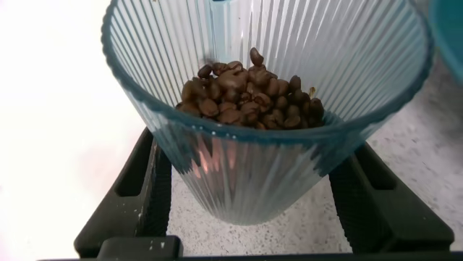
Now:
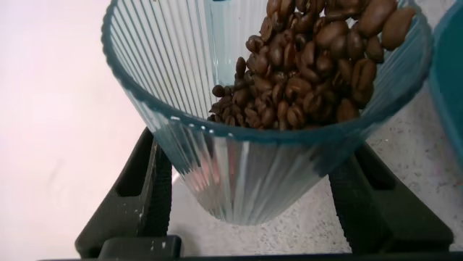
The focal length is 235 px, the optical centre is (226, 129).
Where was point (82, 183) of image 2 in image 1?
[32, 217]
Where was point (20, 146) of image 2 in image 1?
out of view
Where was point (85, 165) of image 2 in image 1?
[34, 195]
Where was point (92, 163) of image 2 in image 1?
[45, 190]
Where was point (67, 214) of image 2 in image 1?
out of view
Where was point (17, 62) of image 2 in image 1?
out of view
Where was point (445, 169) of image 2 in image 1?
[442, 130]
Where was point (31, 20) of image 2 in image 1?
out of view
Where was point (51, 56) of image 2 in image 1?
out of view
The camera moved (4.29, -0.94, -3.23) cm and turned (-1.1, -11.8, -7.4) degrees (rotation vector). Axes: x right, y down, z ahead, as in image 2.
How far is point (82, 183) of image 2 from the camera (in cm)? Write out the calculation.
Match in image 1: (32, 217)
Lens distortion: small
With the camera's turn undone = (32, 217) rotated by (1.1, 11.8, 7.4) degrees = (95, 181)
Parallax in x = 95 - 82 = 13 px
Pixels from centre = 95 - 226 = -131 px
Depth = (focal length * move right - pixels from centre * move ahead) / parallax = (235 * 4.29 - (-131) * (-3.23)) / 13 = (1008.15 - 423.13) / 13 = 585.02 / 13 = 45.0 cm
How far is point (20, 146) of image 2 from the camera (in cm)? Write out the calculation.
Match in image 1: out of view, so can't triangulate
Depth ~ 37.7 cm
